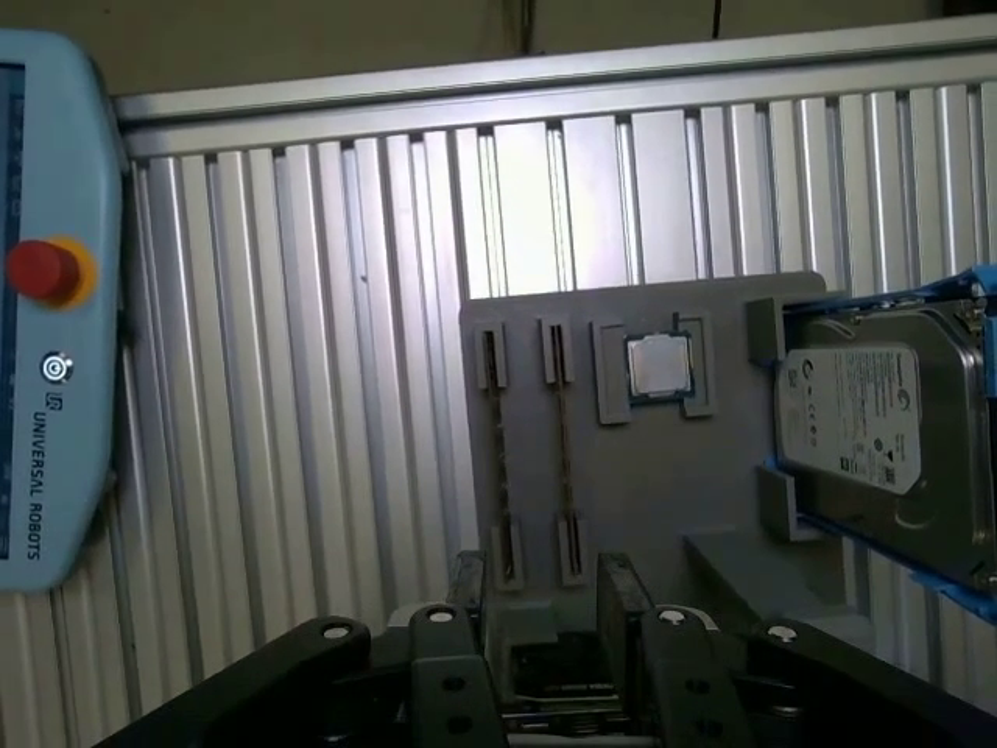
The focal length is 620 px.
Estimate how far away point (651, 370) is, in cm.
33.4
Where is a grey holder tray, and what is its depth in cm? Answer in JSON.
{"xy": [655, 485], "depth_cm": 34.8}
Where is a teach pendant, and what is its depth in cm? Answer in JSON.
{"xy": [47, 328], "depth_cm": 31.9}
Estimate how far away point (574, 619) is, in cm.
35.1
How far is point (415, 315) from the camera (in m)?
0.354
